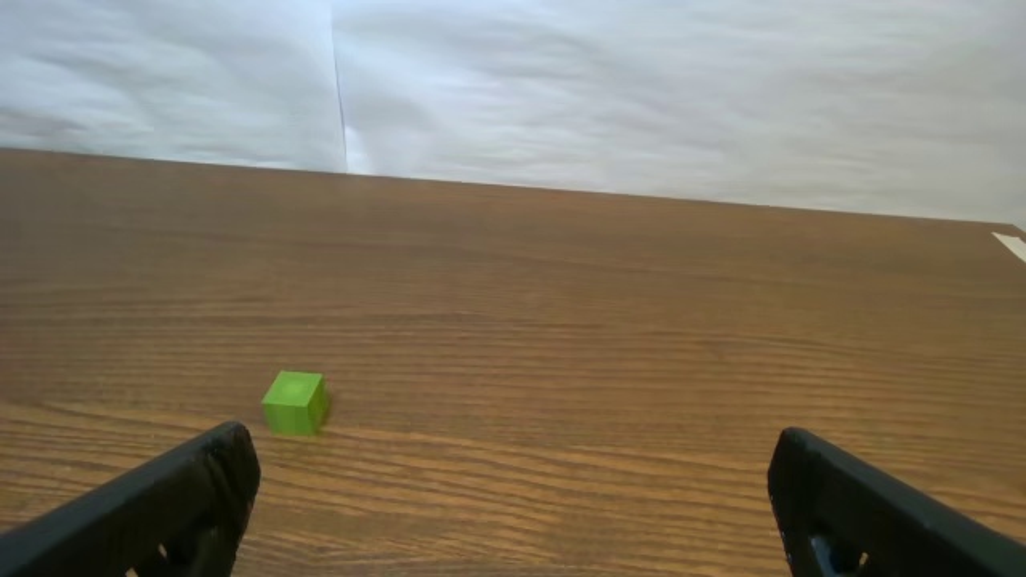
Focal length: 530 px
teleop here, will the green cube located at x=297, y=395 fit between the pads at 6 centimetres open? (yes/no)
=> yes
